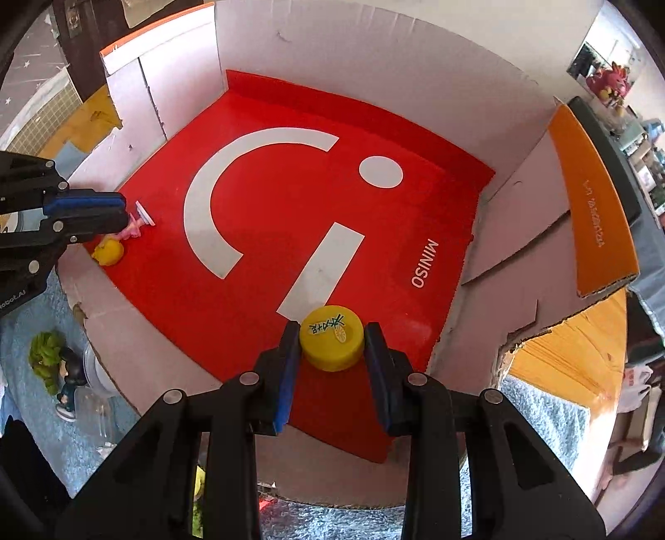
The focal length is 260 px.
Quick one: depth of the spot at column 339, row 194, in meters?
The camera is 0.164 meters from the spot at column 339, row 194.

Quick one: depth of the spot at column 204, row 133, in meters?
The camera is 0.177 meters from the spot at column 204, row 133.

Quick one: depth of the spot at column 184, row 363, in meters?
The camera is 0.117 meters from the spot at column 184, row 363.

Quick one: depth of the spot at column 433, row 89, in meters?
The camera is 0.134 meters from the spot at column 433, row 89.

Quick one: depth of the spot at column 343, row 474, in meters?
The camera is 0.102 meters from the spot at column 343, row 474.

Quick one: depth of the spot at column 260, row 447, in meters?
The camera is 0.103 meters from the spot at column 260, row 447.

